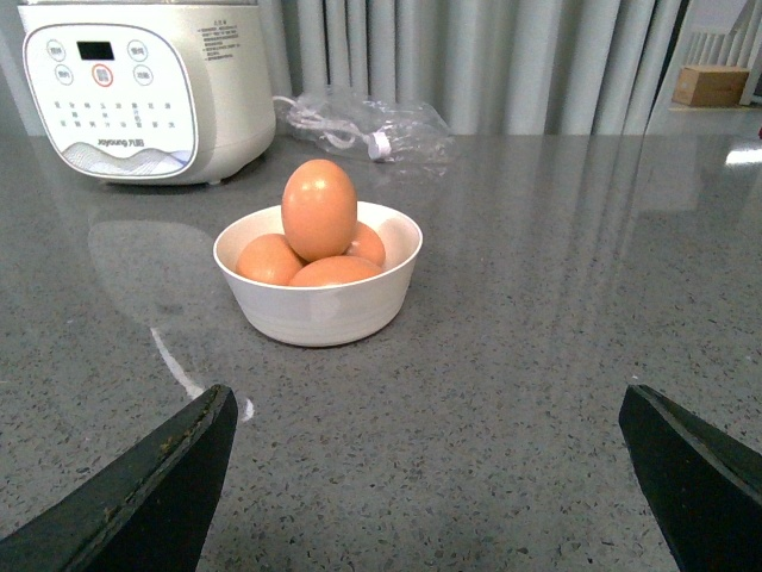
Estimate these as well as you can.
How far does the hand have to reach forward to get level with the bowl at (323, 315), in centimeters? 12.2 cm in the pointing direction.
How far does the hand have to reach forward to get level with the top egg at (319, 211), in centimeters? 16.2 cm in the pointing direction.
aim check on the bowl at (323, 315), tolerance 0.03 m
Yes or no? No
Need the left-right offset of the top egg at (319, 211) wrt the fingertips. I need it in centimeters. Close to 4.1 cm to the left.
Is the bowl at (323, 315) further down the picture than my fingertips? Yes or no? No.
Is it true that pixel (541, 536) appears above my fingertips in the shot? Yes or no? No.
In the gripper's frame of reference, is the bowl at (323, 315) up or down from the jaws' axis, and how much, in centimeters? The gripper should go 5.8 cm down.
